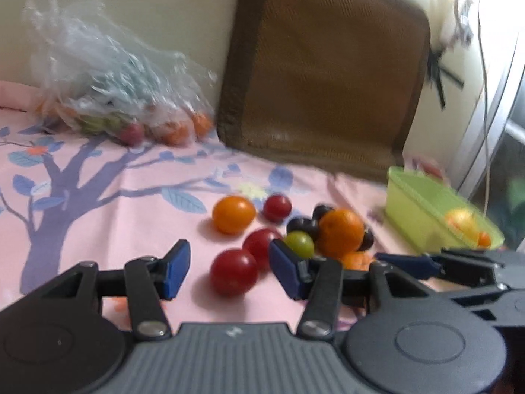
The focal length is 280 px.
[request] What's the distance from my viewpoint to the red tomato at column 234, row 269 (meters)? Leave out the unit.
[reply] 0.156
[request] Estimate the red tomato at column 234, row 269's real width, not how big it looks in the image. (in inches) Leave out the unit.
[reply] 1.1
